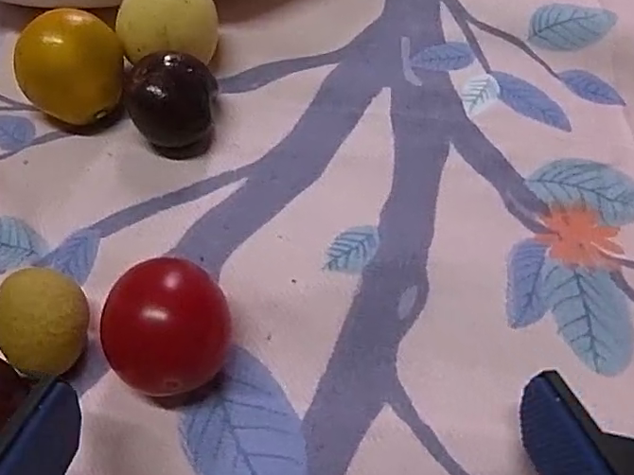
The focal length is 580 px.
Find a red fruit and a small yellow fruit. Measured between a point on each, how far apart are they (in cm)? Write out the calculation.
Red fruit: at (166, 321), depth: about 11.9 cm
Small yellow fruit: at (39, 312), depth: about 12.5 cm
Gap in the image plane: about 3.3 cm
Depth gap = 12.5 - 11.9 = 0.6 cm
Distance = sqrt(gap in the image plane^2 + depth gap^2) = sqrt(3.3^2 + 0.6^2) = 3.4 cm
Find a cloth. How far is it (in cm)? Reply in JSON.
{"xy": [549, 120], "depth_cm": 18.9}
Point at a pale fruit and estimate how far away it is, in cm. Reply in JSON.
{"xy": [170, 13], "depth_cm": 18.2}
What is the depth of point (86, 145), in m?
0.183
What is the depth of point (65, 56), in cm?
17.1
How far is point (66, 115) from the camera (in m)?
0.180
